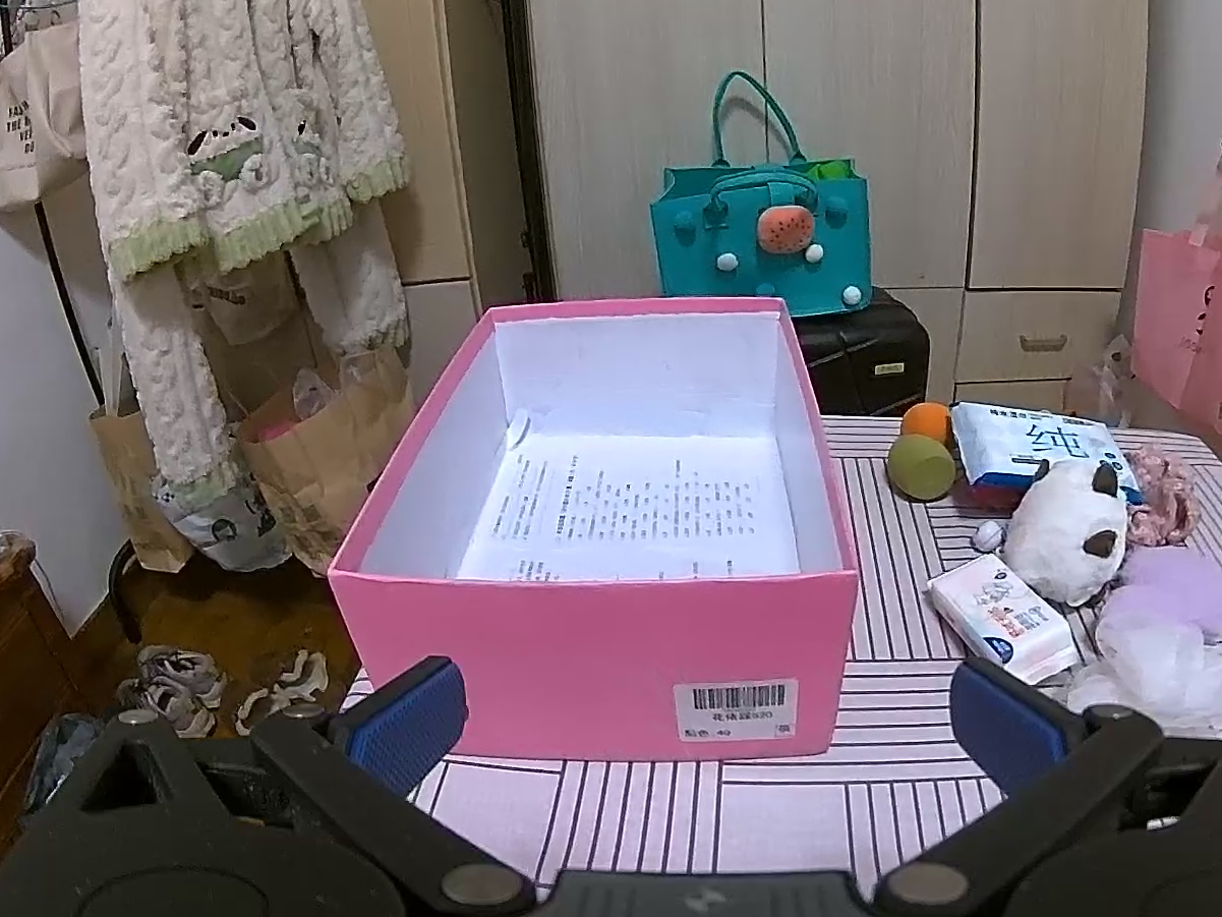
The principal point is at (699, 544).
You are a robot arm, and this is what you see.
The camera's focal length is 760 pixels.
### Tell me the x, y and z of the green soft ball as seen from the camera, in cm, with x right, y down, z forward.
(14.2, -1.5, 47.2)

